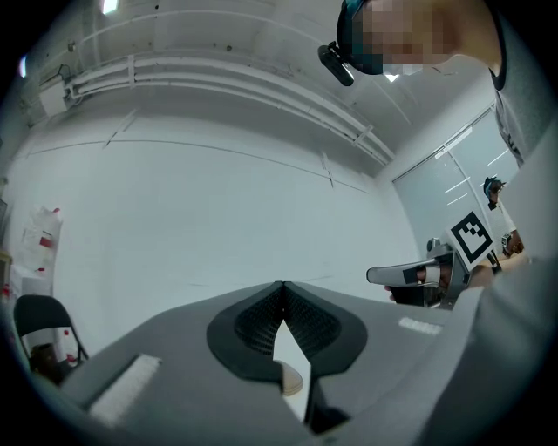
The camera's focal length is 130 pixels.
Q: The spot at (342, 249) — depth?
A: Approx. 43.7 in.
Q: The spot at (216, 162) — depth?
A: Approx. 37.0 in.
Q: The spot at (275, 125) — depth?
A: Approx. 59.9 in.
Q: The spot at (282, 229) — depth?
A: Approx. 37.3 in.
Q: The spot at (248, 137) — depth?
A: Approx. 47.5 in.
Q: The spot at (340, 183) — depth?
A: Approx. 60.0 in.
